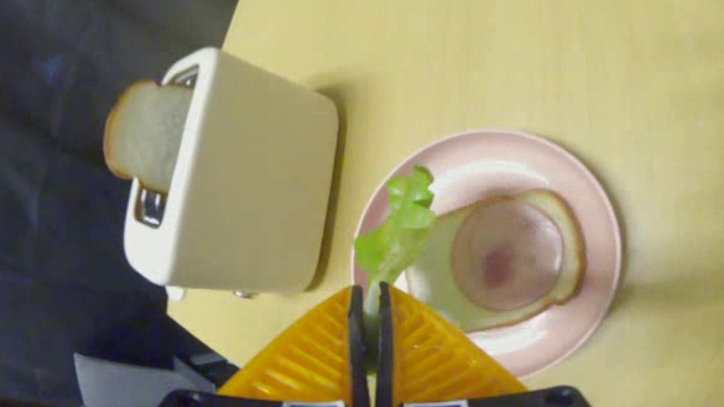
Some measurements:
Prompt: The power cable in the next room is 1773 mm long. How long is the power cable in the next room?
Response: 1773 mm

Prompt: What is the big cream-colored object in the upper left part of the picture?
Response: It is a toaster.

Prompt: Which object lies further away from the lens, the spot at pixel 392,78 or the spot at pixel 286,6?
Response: The spot at pixel 286,6 is deeper.

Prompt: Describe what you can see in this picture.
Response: A gripper with orange fingers is holding a piece of green lettuce over a pink plate. On the plate is a slice of bread with a round slice of what looks like ham on it. To the left is a cream-colored toaster with another slice of bread sticking out of it.

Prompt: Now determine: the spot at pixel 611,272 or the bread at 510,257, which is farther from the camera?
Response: The bread at 510,257, by depth.

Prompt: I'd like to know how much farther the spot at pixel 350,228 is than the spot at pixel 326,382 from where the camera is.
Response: Approximately 29.5cm.

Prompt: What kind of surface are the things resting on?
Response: A light wood-colored tabletop

